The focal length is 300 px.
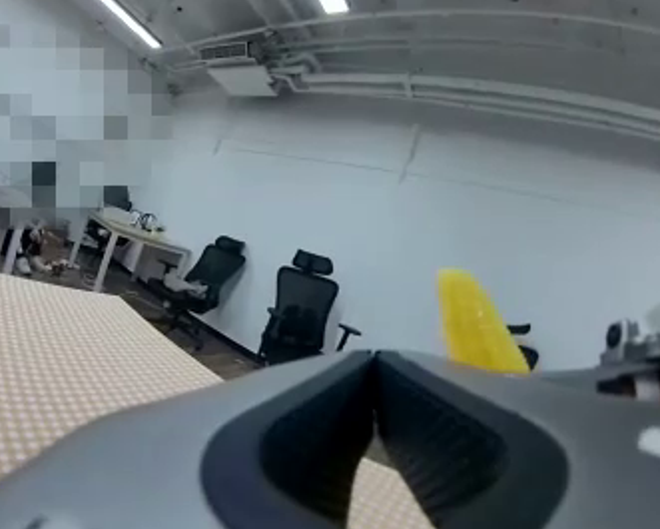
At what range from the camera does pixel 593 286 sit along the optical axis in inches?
70.74

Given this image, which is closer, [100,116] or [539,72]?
[539,72]

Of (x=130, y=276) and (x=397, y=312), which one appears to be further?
(x=130, y=276)

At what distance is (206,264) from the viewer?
117.11 inches

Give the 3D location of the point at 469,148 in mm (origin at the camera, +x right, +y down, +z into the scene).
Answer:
(1239, -998, 2345)

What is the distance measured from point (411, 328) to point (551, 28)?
294.4cm

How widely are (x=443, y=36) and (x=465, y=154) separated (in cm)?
106.5

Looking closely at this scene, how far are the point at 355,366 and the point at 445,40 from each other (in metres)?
2.919

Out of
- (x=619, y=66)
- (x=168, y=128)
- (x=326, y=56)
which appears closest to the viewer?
(x=619, y=66)

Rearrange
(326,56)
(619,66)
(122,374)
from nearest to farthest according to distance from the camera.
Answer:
(122,374) < (619,66) < (326,56)

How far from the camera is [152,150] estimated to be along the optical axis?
426.6cm

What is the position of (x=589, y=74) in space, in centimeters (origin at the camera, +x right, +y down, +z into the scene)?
(255.3, -175.3, 192.4)

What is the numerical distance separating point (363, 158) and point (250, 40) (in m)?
1.807

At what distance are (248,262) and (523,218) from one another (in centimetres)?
256.0

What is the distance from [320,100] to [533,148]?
7.721 ft

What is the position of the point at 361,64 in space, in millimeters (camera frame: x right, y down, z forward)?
(324, -2220, 2867)

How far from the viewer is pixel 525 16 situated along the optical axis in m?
1.730

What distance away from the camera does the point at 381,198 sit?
102.35 inches

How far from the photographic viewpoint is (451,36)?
6.267 feet

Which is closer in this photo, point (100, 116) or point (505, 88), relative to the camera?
point (505, 88)

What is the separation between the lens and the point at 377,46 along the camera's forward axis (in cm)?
226.5

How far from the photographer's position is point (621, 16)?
1312 mm

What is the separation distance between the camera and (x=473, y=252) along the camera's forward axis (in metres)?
2.210
